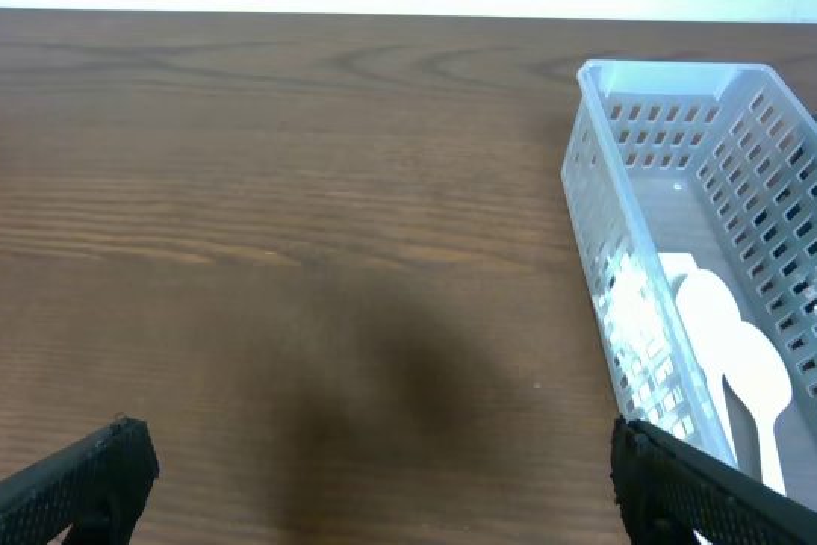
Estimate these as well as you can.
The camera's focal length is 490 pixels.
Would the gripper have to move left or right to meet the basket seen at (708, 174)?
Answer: Right, I think.
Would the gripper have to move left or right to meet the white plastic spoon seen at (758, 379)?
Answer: Right, I think.
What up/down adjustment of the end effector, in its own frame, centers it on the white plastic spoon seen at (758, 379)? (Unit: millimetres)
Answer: Shift 108 mm down.
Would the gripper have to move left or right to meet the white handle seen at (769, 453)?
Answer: Right, I think.
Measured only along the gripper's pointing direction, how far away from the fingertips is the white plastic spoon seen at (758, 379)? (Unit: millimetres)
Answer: 158 mm forward.
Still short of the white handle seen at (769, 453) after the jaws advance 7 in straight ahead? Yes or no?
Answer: No
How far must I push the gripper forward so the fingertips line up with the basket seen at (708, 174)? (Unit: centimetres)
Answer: 29.5 cm ahead.
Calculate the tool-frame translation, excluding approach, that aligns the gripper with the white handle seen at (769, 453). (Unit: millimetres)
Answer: Move 211 mm right and 131 mm down.
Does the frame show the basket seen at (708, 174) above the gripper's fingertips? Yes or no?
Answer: Yes.
